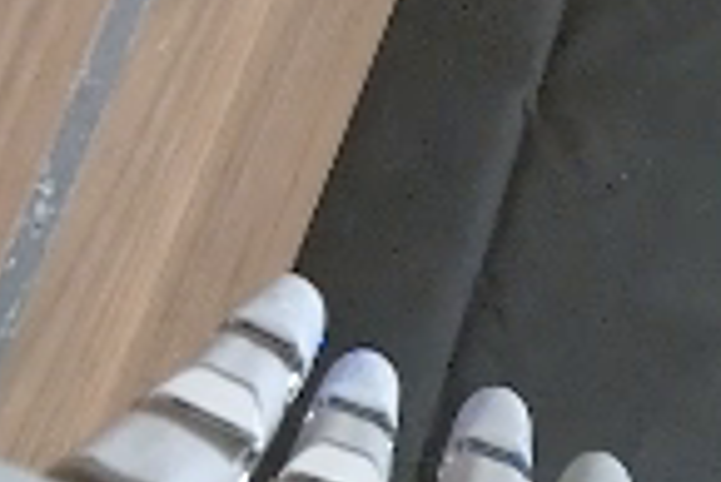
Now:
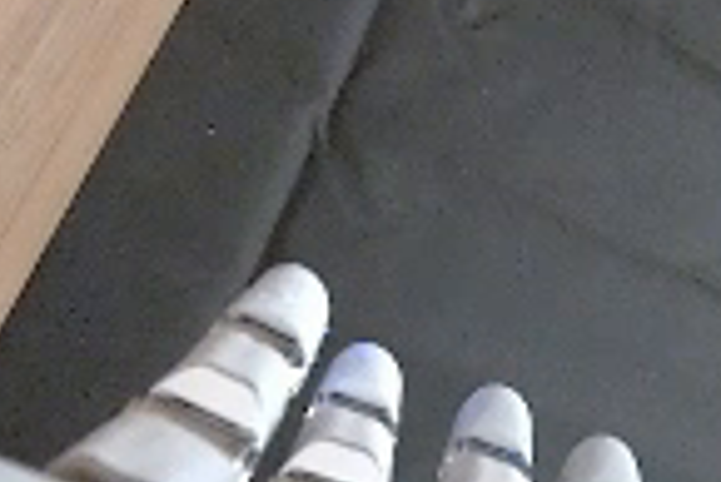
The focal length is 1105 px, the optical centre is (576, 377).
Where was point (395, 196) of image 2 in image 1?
[609, 156]
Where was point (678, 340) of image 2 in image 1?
out of view
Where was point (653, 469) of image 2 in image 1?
out of view
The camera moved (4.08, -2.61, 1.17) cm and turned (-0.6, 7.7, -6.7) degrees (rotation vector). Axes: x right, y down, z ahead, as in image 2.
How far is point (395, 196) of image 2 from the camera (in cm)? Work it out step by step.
In image 1: (609, 156)
Lens distortion: small, but non-square pixels can throw off triangulation
Depth by eye ≈ 51.1 cm
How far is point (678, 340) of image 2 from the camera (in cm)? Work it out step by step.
In image 1: out of view, so can't triangulate
Depth by eye ≈ 53.9 cm
